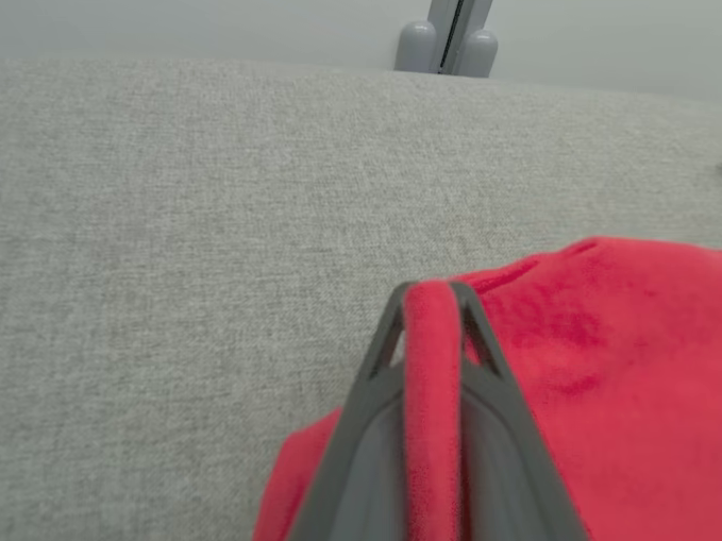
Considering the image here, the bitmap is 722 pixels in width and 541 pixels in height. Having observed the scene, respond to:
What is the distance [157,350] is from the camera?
140 mm

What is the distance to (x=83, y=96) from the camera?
212 millimetres

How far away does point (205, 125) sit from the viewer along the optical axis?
0.683ft

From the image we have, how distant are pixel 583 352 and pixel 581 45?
0.581 meters

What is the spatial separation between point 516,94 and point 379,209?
5.54 inches

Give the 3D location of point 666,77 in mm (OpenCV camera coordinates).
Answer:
(406, -260, 627)

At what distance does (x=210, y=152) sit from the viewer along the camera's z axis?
0.196 metres

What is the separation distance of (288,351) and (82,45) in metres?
0.526

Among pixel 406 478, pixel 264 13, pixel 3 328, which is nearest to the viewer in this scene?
pixel 406 478

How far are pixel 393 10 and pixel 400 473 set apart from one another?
563mm

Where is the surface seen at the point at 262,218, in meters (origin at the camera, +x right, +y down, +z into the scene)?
(-0.031, -0.017, 0.175)

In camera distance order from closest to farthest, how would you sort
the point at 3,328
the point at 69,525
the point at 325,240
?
the point at 69,525 → the point at 3,328 → the point at 325,240

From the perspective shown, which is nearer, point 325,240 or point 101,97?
point 325,240

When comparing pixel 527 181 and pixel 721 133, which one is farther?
pixel 721 133

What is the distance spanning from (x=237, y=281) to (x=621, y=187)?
6.47 inches

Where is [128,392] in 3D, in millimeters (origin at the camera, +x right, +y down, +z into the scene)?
(-54, 29, 133)

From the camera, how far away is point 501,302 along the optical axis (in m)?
0.138

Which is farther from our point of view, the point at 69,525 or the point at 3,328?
the point at 3,328

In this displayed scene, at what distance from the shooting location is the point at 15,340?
0.455 ft

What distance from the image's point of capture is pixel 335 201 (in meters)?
0.185

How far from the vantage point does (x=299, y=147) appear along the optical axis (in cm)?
20.6

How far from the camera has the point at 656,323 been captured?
13.4 centimetres

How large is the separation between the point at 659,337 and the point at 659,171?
5.11 inches
